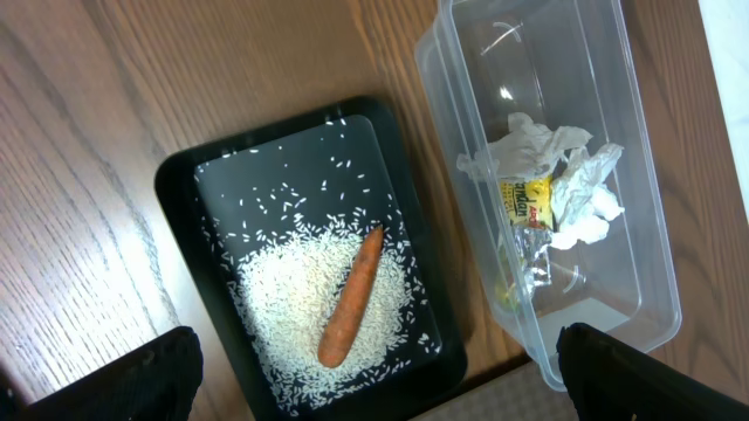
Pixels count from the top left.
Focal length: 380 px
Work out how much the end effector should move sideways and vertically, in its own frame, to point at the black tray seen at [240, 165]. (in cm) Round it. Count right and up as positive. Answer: (-12, -3)
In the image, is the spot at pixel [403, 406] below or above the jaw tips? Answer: below
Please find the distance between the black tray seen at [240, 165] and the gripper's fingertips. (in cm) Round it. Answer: 26
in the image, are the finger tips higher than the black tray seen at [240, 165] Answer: no
